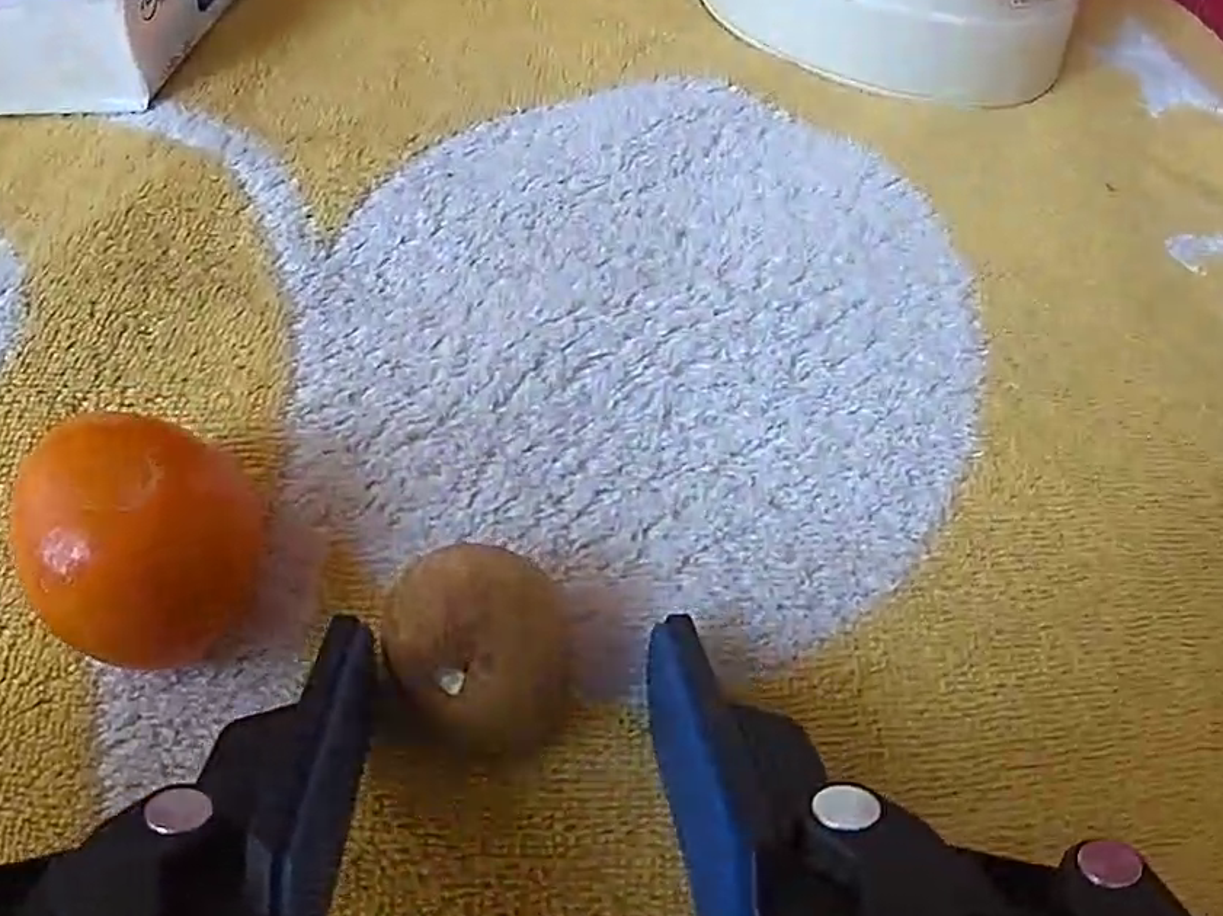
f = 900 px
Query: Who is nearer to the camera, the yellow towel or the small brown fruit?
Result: the small brown fruit
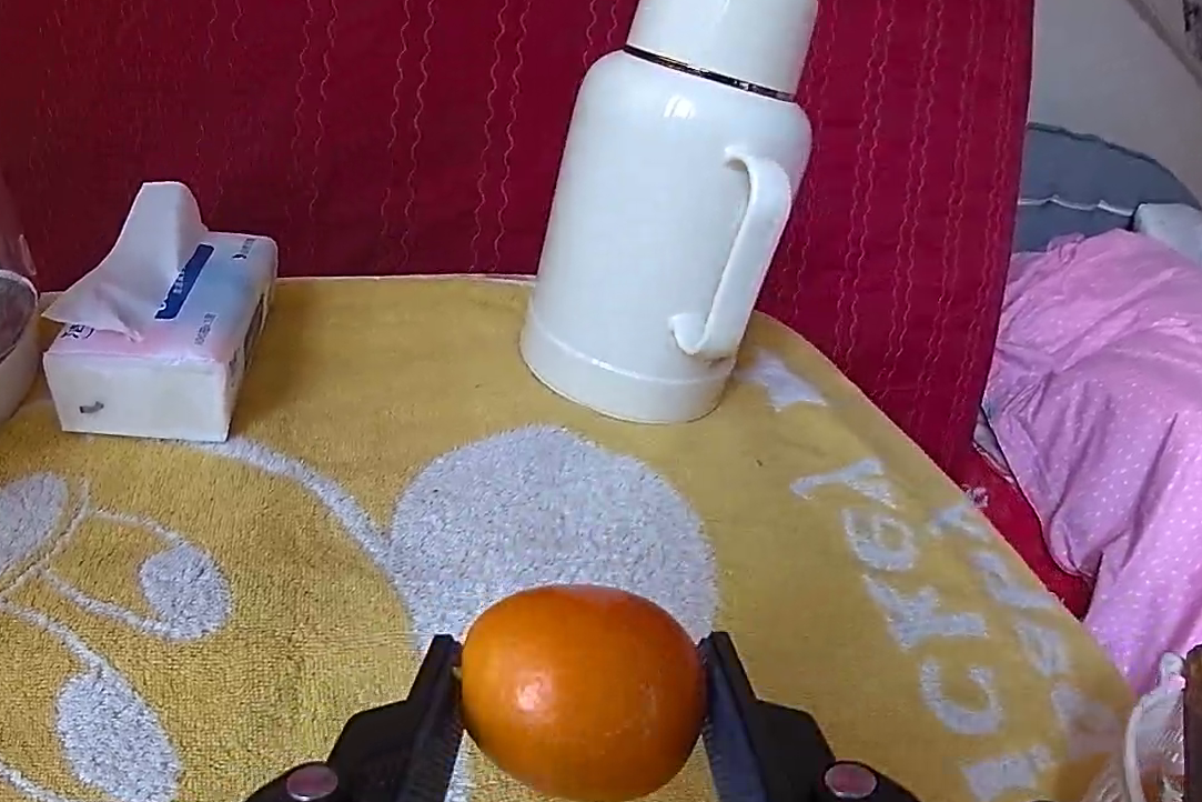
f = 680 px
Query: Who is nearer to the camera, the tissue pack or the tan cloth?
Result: the tan cloth
